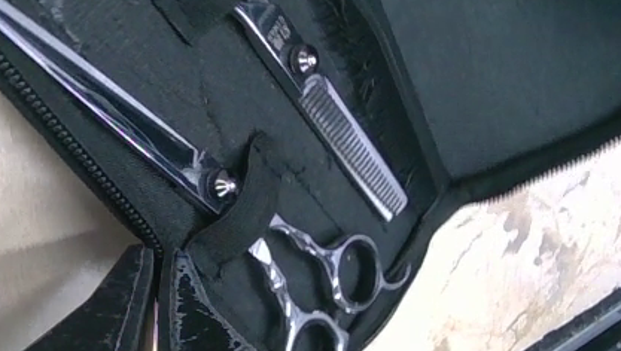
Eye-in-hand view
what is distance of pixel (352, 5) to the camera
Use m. About 0.186 meters.
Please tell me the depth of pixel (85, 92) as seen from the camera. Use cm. 13.6 centimeters or so.
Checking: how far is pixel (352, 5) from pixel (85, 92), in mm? ~84 millimeters
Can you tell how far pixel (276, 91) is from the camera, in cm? Looks like 17.5 centimeters.
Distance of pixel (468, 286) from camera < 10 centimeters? No
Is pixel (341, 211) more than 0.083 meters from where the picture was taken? Yes
